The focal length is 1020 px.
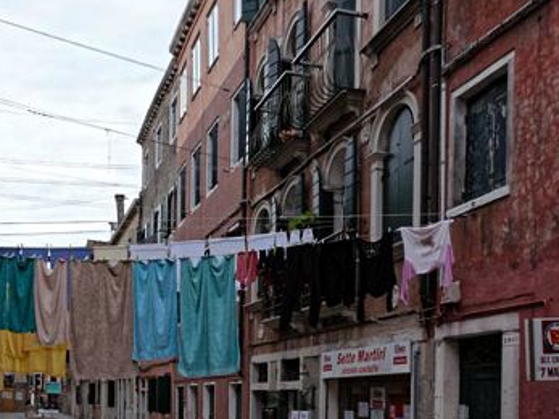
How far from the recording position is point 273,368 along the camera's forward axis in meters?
17.0

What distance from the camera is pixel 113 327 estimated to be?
12.9m

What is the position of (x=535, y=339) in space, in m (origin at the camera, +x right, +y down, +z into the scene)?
(1.97, 1.00, 7.96)

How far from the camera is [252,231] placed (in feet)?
60.8

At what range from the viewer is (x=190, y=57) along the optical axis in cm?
2661

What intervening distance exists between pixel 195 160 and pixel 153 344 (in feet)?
42.1

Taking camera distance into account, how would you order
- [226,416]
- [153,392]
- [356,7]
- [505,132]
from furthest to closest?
1. [153,392]
2. [226,416]
3. [356,7]
4. [505,132]

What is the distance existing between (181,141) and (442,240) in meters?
18.5

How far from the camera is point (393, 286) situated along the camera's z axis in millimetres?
11176

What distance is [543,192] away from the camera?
8.47 meters

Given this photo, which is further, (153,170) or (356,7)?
(153,170)

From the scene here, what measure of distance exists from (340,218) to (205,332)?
2.41 meters

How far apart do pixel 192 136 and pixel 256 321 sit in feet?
28.9

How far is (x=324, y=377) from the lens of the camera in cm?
1413

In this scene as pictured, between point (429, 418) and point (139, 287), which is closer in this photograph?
point (429, 418)

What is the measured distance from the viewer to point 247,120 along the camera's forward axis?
19.0 m

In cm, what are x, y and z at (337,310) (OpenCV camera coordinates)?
(76, 131, 1334)

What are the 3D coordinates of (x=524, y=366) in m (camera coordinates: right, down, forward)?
(2.05, 1.32, 8.63)

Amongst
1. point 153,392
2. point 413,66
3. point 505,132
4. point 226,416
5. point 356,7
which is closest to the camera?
point 505,132

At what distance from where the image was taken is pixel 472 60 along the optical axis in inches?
395

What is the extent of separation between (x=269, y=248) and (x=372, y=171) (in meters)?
1.59

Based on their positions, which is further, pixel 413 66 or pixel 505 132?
pixel 413 66

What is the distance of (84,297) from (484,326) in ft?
18.1
